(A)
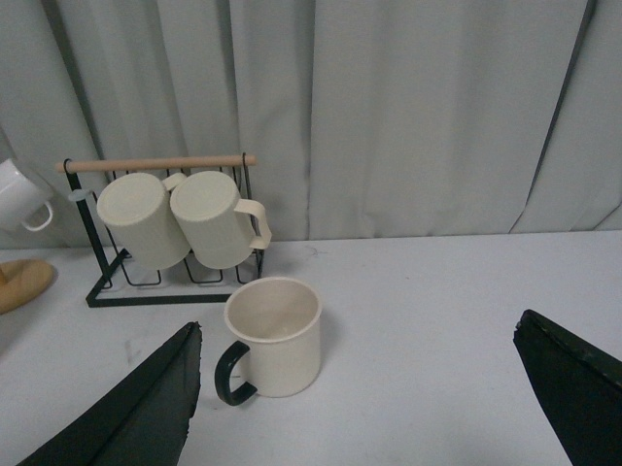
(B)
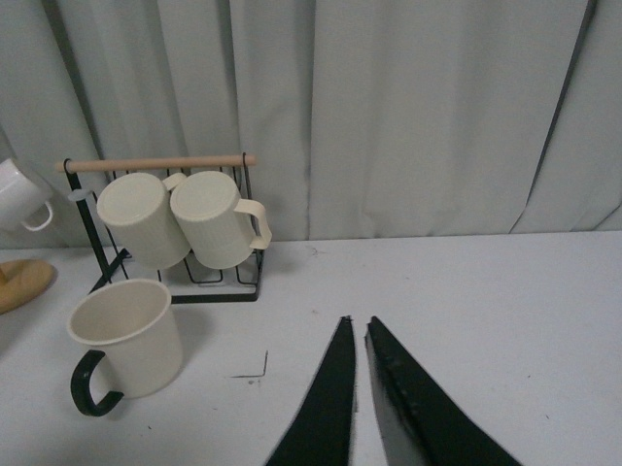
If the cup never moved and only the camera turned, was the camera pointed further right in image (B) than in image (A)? Yes
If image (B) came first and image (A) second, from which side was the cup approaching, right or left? Left
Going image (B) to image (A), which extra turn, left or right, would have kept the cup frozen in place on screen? Right
